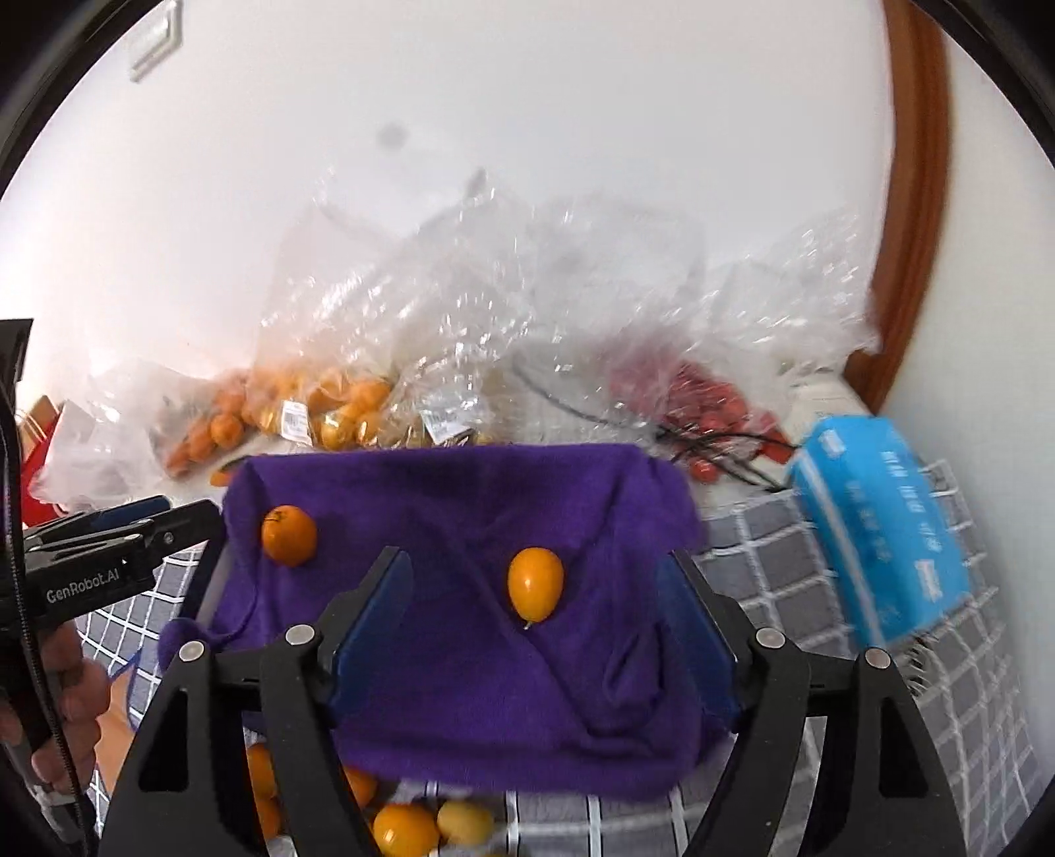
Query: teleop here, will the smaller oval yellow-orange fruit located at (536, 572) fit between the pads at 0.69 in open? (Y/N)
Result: N
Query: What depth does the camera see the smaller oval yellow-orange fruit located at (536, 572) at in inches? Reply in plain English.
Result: The smaller oval yellow-orange fruit located at (536, 572) has a depth from the camera of 8.5 in.
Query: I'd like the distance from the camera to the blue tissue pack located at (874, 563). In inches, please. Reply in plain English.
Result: The blue tissue pack located at (874, 563) has a depth from the camera of 6.7 in.
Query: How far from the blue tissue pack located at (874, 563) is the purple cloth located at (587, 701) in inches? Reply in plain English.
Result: The Euclidean distance from the purple cloth located at (587, 701) to the blue tissue pack located at (874, 563) measures 7.2 in.
